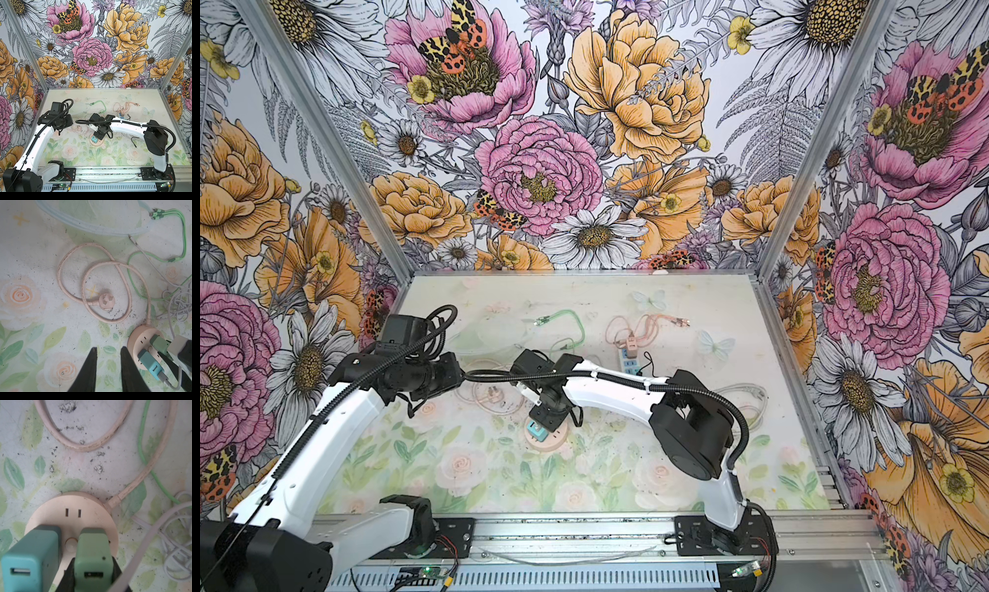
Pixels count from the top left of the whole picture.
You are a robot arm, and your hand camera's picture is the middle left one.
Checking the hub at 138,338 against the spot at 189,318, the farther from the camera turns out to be the spot at 189,318.
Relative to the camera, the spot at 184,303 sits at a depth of 30.7 centimeters.
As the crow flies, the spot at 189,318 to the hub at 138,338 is 21.7 centimeters.
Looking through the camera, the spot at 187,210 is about 29.2 centimeters away.
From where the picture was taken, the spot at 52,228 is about 22.9 centimeters away.
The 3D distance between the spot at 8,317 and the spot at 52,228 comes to 18.3 centimeters.
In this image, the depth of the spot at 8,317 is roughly 22.5 centimeters.
